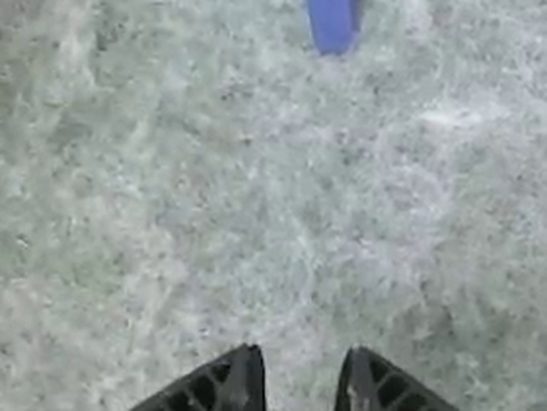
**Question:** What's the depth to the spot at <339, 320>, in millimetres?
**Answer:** 165 millimetres.

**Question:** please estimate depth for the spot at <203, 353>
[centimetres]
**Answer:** It's roughly 16.4 centimetres from the lens.

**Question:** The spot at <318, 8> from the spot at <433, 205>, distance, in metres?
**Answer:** About 0.044 metres.

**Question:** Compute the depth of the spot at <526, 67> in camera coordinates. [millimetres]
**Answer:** About 175 millimetres.

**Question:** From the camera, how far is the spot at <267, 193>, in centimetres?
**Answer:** About 17.0 centimetres.

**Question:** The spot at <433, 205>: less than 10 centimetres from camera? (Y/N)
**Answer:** N.

